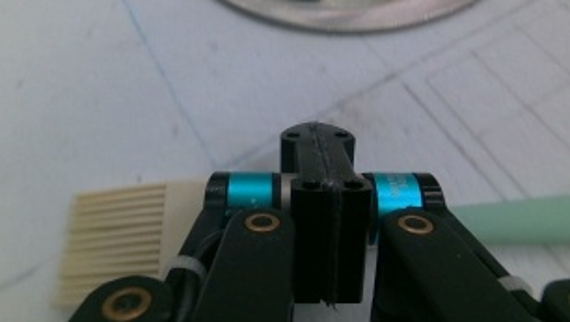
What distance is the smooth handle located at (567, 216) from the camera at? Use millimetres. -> 110 millimetres.
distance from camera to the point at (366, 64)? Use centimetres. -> 13.3 centimetres.
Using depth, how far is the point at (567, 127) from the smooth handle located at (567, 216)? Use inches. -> 1.1 inches.
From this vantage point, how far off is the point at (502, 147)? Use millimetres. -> 119 millimetres.
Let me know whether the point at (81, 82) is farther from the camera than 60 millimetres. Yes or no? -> Yes.
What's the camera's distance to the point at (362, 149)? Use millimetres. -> 121 millimetres.
